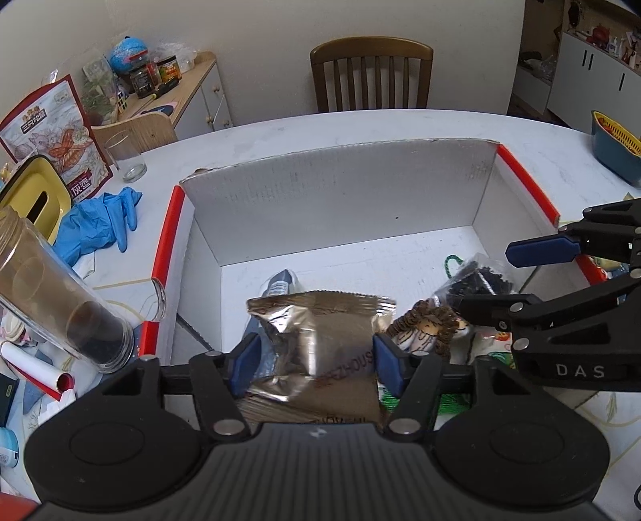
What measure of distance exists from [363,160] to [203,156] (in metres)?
0.316

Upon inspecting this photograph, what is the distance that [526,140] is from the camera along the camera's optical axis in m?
0.413

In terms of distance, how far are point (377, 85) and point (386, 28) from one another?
0.244 meters

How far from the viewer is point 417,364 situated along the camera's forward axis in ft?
0.316

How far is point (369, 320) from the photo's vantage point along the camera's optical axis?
14.5cm

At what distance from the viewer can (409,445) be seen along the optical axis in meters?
0.052

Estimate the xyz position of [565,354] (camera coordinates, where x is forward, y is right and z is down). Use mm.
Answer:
(71, 83, 29)

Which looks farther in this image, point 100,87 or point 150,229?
point 100,87

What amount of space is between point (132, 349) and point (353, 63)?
1.095m

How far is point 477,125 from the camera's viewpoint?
0.440m

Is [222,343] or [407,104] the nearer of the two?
[222,343]

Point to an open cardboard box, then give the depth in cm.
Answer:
(341,192), 24.8 cm

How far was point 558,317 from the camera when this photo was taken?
8.9 cm

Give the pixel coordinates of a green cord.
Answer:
[453, 263]

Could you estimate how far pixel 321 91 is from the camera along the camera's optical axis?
0.923 metres

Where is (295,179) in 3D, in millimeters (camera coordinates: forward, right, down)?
(233, -18, -70)

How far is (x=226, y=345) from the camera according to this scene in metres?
0.244

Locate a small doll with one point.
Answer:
(425, 329)

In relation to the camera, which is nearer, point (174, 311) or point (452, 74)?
point (174, 311)

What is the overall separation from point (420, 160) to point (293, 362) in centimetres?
19.2
